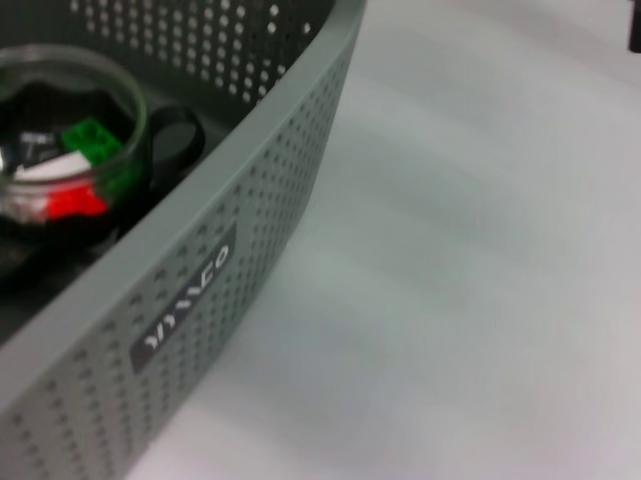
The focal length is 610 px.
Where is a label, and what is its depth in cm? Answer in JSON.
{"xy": [156, 335], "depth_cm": 19.1}
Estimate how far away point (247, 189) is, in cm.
20.4
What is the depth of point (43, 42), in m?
0.392
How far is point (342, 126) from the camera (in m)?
0.417
